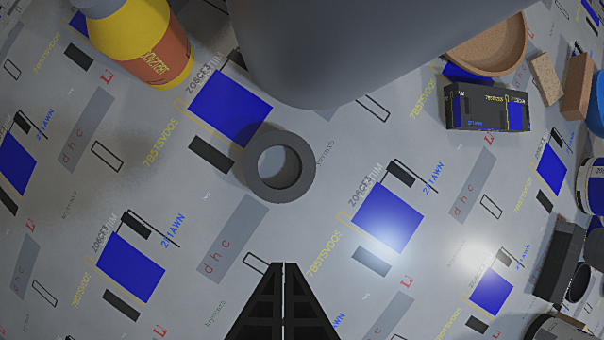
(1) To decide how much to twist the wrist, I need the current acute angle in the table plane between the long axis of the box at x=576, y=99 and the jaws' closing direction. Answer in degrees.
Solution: 62
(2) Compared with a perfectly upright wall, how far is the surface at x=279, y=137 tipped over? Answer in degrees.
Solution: 90
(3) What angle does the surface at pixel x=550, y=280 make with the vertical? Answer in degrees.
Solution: 0
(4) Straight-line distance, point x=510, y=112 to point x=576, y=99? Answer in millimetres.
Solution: 130
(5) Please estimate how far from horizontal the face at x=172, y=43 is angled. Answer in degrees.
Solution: 90
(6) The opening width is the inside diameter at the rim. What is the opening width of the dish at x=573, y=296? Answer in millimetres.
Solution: 51
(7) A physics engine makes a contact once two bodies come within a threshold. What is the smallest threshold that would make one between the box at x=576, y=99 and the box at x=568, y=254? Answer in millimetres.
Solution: 120
